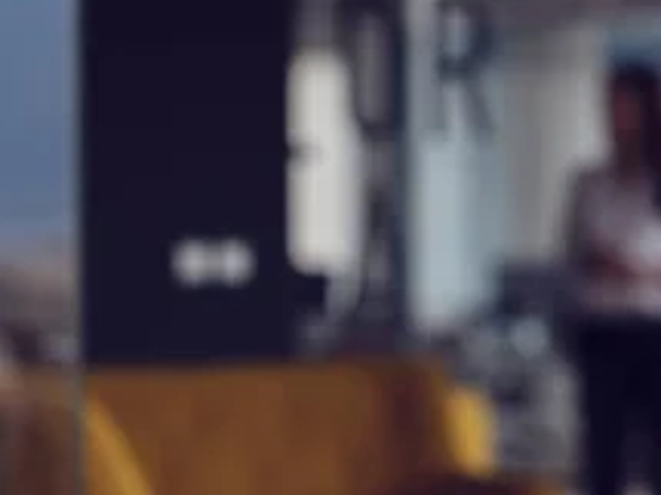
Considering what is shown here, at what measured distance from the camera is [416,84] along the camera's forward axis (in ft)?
85.9

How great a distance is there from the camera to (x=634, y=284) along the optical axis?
1422cm

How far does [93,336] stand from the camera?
1499cm

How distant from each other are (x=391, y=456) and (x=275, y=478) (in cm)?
45

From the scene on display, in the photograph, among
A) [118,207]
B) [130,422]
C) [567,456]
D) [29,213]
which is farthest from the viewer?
[567,456]

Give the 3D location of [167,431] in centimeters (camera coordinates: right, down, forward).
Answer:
(-46, 52, 1274)

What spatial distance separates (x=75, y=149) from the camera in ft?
33.2

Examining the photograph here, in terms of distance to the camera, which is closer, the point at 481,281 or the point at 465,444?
the point at 465,444

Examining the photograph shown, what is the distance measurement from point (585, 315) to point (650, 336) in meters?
0.27

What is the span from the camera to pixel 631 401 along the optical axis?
14.4 m

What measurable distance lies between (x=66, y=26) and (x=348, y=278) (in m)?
15.7

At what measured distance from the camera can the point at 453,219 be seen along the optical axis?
26938 millimetres

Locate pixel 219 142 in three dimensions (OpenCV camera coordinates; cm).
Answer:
(-36, -34, 1493)

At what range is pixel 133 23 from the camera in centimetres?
1491

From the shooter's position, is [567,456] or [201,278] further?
[567,456]

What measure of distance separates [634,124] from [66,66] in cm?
460

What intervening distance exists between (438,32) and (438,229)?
4.05 ft

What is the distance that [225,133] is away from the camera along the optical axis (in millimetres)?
14953

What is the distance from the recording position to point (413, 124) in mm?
26356

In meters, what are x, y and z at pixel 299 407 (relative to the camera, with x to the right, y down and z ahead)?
(-0.09, 0.46, 13.12)

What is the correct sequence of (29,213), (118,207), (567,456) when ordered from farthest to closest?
(567,456), (118,207), (29,213)

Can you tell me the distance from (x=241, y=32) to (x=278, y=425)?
7.76 feet
